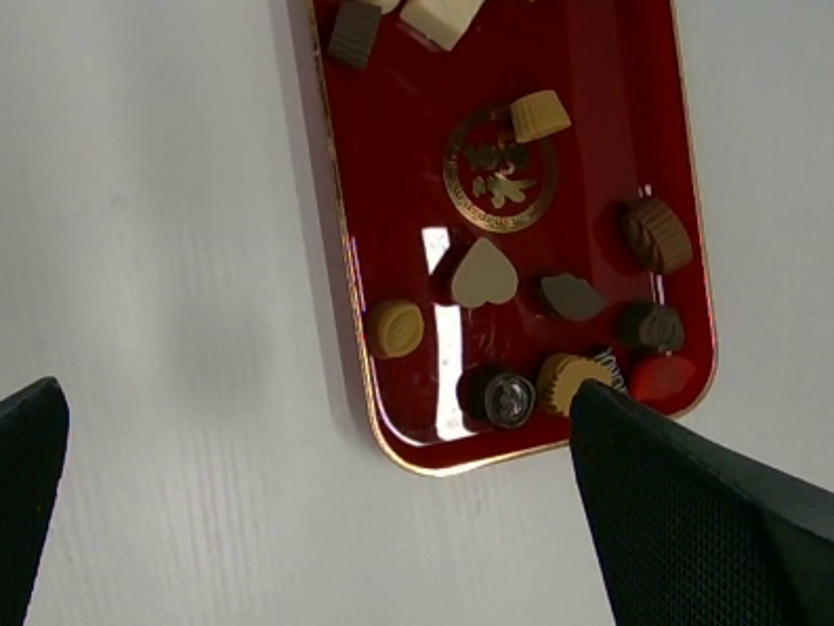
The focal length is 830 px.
Sideways move to line up with the red tray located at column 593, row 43, please. In cm, please. No need to be exact. Format: JSON Positive means right.
=> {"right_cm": 12}
How far must you still advance to be level with the red tray? In cm, please. No need to be exact. Format: JSON
=> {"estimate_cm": 24}
